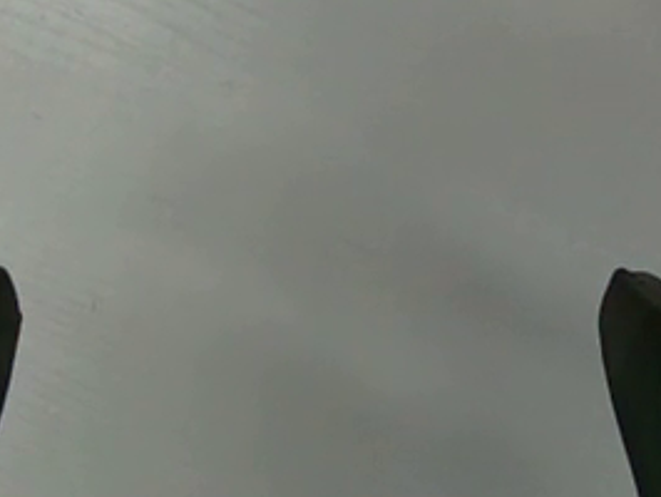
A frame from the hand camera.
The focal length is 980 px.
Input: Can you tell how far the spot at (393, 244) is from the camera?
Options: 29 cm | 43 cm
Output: 29 cm
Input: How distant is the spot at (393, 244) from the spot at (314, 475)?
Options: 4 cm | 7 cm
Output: 7 cm
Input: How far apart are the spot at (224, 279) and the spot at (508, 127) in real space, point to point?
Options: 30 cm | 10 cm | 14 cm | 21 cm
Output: 10 cm
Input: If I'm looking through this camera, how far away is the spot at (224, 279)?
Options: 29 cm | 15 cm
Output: 29 cm
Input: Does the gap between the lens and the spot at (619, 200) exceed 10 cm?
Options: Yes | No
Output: Yes
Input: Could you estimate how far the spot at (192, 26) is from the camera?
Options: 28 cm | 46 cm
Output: 28 cm
